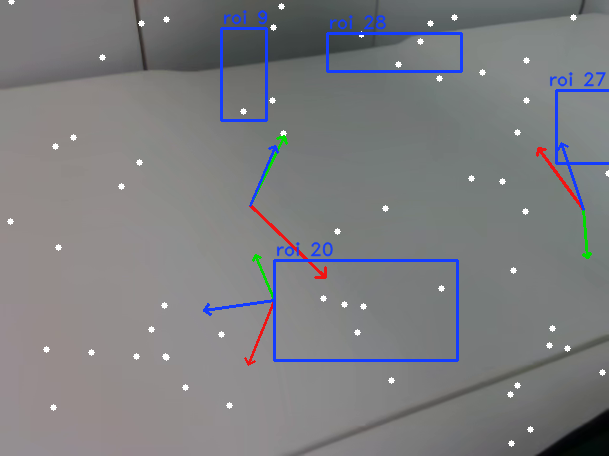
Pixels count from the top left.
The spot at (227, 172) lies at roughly 0.542 metres from the camera.
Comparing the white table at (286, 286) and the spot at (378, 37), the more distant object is the spot at (378, 37).
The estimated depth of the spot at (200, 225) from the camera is 0.475 metres.
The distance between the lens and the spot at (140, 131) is 0.602 metres.
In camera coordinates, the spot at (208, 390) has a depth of 0.346 metres.
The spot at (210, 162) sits 0.554 metres from the camera.
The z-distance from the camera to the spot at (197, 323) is 0.389 metres.
